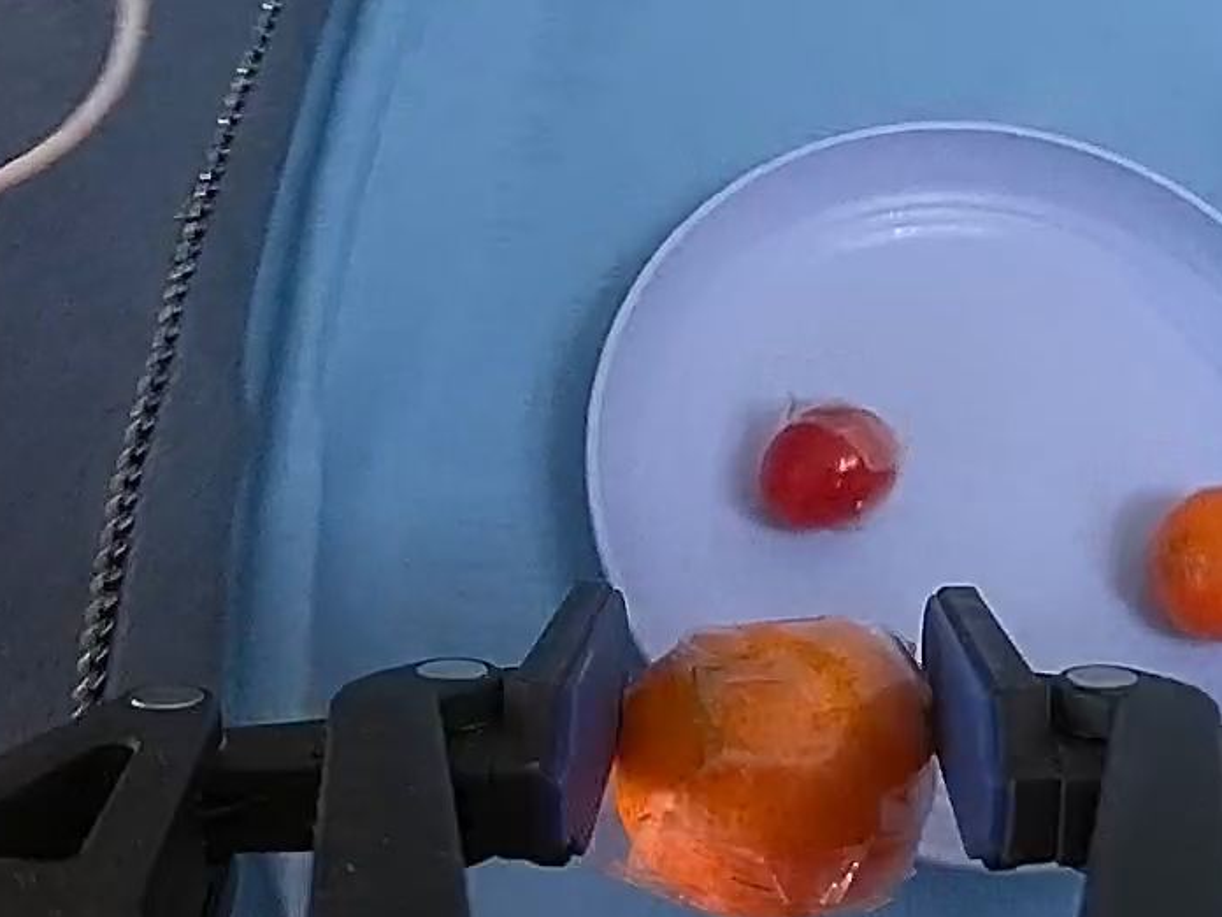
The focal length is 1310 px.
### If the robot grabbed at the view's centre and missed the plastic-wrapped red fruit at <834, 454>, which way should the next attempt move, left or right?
right

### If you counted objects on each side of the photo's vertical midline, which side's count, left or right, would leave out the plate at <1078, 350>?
left

